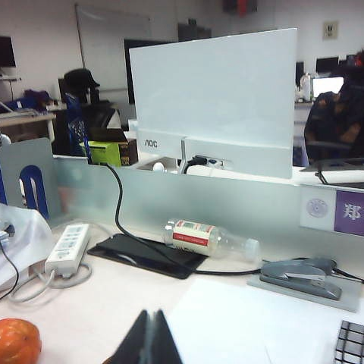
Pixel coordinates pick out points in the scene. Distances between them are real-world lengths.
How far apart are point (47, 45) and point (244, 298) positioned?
476.3cm

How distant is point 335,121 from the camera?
8.815 feet

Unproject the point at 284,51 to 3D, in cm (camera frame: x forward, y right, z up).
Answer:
(71.7, 21.3, 27.2)

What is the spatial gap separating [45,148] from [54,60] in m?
4.163

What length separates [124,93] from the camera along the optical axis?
18.315ft

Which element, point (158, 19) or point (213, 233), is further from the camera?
point (158, 19)

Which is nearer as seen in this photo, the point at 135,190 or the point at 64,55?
the point at 135,190

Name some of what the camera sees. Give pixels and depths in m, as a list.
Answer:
- grey stapler [302, 275]: 0.600 m
- plastic bottle [206, 237]: 0.720 m
- oranges [8, 344]: 0.439 m
- white power strip [67, 247]: 0.738 m

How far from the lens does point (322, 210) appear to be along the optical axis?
0.633m

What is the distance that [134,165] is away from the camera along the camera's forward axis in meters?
1.259

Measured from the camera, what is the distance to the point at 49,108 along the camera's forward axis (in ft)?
13.574

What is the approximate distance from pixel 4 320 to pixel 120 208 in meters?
0.457

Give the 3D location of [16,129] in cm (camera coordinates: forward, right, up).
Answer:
(359.1, -171.4, 54.5)

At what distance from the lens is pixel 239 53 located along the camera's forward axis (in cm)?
78.1

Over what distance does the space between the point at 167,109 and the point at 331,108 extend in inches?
85.45

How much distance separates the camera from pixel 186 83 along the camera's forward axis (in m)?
0.910

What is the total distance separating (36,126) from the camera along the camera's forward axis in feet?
12.384

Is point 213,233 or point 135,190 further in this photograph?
point 135,190
